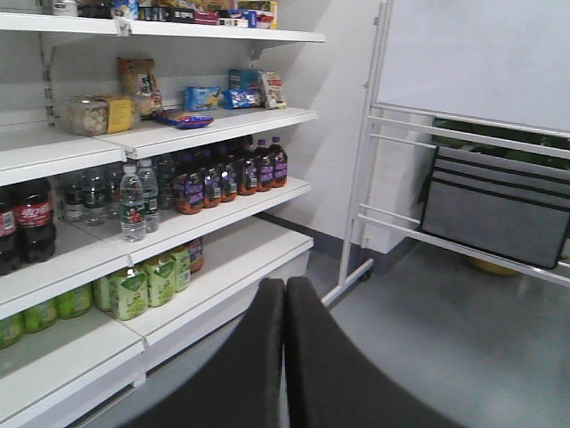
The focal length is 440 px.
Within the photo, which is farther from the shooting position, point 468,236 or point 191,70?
point 191,70

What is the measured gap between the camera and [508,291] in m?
1.987

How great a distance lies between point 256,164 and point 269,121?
0.192 m

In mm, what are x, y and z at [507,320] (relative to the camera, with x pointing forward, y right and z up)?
(1769, 893, -481)

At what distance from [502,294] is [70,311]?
1.714 meters

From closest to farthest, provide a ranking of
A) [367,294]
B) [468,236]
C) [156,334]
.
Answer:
1. [156,334]
2. [468,236]
3. [367,294]

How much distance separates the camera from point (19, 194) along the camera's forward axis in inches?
41.78

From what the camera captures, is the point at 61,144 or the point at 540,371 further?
the point at 540,371

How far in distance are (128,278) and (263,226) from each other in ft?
2.747

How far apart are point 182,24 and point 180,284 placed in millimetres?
808

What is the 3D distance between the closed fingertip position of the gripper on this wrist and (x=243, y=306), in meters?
1.601

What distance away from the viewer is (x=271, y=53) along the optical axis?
6.654 ft

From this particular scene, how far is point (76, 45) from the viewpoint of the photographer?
4.164 ft

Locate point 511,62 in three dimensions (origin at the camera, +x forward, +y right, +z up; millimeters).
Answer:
(1201, 618, 371)

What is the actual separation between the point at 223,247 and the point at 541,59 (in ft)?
4.104

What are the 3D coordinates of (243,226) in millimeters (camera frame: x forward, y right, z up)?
(2003, -179, -123)

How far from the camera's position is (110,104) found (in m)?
1.175

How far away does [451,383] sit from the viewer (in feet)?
4.647

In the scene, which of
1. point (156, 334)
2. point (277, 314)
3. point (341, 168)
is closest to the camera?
point (277, 314)

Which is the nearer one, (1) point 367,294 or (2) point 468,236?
(2) point 468,236

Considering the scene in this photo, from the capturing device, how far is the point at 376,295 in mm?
1860

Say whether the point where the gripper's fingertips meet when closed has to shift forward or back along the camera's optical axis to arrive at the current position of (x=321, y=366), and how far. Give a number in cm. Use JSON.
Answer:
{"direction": "back", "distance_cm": 4.5}

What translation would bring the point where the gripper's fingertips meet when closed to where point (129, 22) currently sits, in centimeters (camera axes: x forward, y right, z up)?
(87.0, -34.1, 42.5)

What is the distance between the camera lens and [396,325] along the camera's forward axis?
5.493 feet

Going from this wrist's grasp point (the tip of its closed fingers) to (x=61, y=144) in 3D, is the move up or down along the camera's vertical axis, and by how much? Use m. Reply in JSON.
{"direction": "up", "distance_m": 0.165}

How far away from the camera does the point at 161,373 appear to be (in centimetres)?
136.9

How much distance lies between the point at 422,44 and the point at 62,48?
1.038 metres
